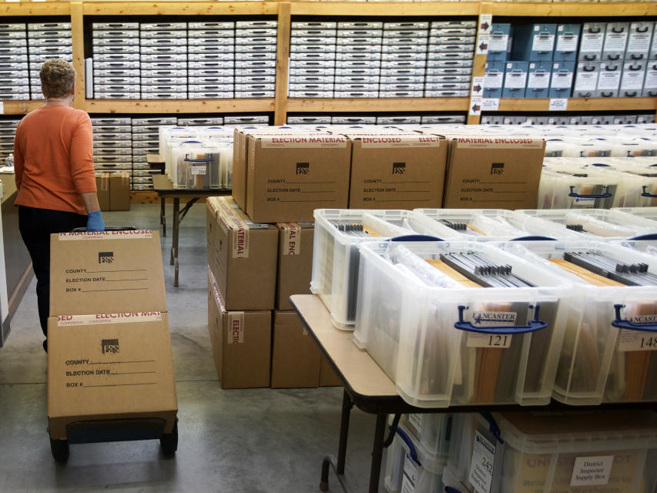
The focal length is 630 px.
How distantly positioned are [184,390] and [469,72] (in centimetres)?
471

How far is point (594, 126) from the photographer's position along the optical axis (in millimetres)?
5701

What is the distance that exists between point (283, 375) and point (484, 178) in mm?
1270

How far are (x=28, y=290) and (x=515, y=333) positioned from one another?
3579 millimetres

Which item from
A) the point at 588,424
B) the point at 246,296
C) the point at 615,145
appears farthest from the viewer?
the point at 615,145

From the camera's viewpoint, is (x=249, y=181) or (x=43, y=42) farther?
(x=43, y=42)

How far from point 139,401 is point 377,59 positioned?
478cm

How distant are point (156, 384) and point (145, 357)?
102 millimetres

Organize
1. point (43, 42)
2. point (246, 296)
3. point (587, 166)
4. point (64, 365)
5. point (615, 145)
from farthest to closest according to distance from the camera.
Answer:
point (43, 42) > point (615, 145) > point (587, 166) > point (246, 296) > point (64, 365)

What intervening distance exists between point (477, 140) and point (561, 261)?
116 cm

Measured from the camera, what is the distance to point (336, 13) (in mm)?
5976

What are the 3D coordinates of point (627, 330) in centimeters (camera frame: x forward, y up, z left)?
(140, -19, -66)

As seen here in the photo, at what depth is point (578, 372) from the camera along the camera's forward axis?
4.76 feet

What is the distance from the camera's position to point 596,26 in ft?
20.5

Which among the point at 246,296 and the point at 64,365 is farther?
the point at 246,296

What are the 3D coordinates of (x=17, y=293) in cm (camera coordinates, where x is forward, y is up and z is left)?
(374, -28, 188)

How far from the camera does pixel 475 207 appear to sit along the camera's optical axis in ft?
9.33

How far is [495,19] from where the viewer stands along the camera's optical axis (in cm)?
634

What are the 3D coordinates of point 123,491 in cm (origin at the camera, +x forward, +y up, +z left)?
(209, -82, 69)

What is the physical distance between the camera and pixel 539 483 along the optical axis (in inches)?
60.0

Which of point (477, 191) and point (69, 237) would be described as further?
point (477, 191)

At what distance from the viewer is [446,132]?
3.46 m

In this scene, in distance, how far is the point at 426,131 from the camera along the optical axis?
3.42 meters
